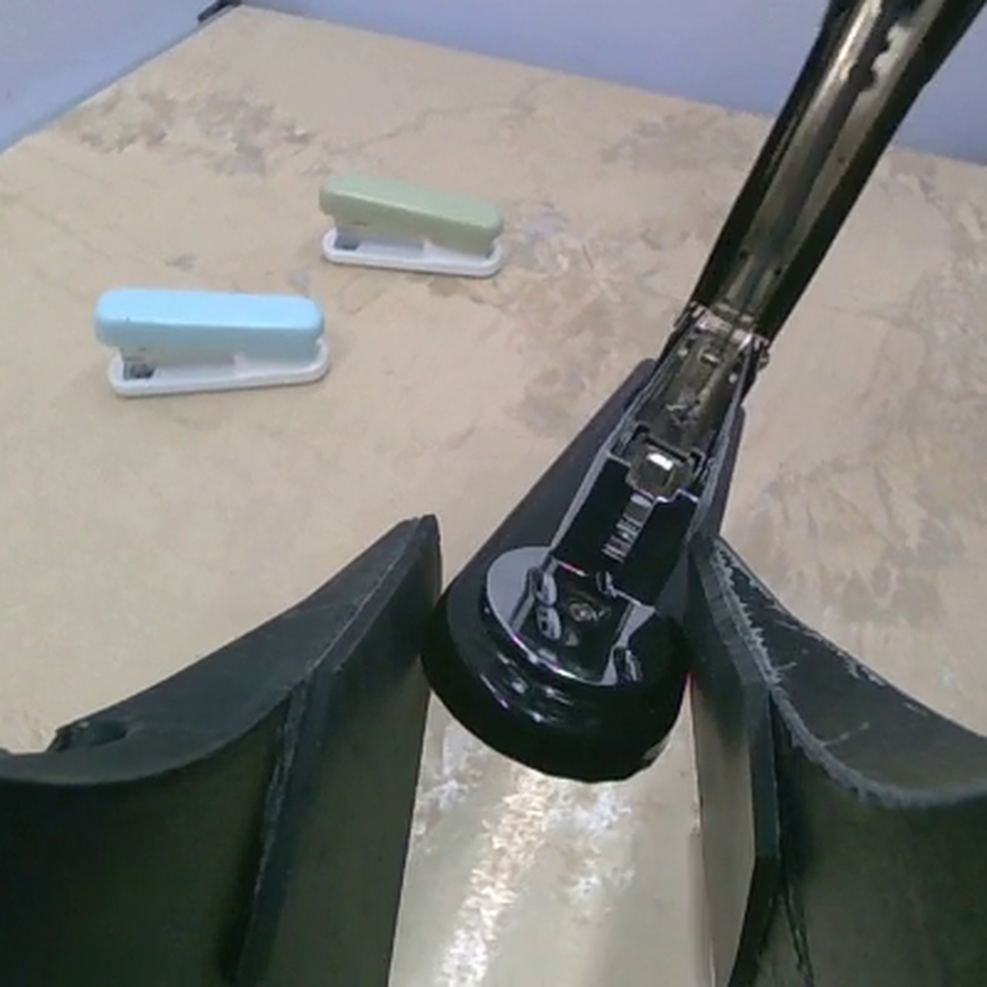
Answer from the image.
**Question:** How wide must the gripper open to fit around the light blue mini stapler near 186,342?
a: 9.9 cm
b: 4.9 cm
**Answer:** b

**Question:** Need to know how long the light blue mini stapler near 186,342 is before moving on.
a: 10.2 cm
b: 22.0 cm
**Answer:** a

